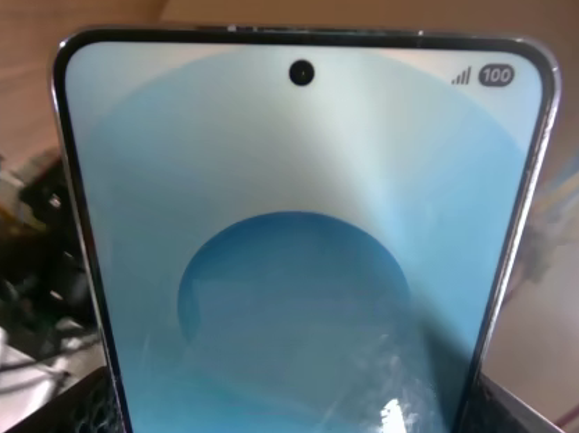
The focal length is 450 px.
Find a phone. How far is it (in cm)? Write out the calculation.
Position in the image: (304, 164)
Edge pixels: (86, 253), (513, 253)
Size in pixels = 513 - 86 = 427 px
Real size ≈ 7.2 cm
Distance from the camera = focal length * real size / size in pixels = 450 * 7.2 / 427 = 7.6 cm
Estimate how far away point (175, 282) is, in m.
0.078
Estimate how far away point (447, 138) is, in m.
0.067
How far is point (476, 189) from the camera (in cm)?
7.0
